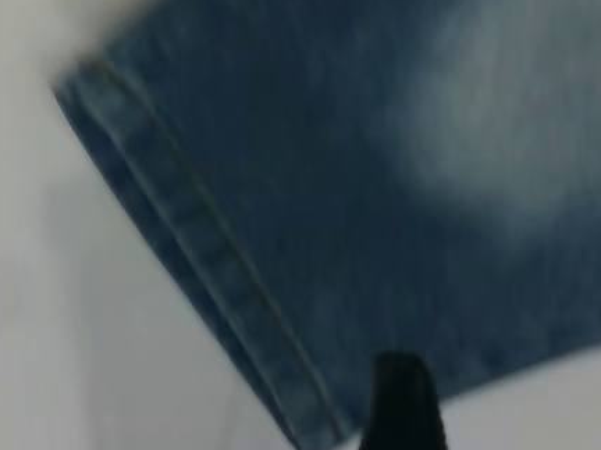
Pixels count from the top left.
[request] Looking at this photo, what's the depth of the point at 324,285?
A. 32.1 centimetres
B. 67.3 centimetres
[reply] A
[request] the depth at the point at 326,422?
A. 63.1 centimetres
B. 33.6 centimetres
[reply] B
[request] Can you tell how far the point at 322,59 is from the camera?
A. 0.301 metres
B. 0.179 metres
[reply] A
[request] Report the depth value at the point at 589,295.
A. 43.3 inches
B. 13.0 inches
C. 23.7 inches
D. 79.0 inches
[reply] B
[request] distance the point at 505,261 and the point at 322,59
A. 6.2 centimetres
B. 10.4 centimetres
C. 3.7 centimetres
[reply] B
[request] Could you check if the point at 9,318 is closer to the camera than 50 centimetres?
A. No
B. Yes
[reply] B
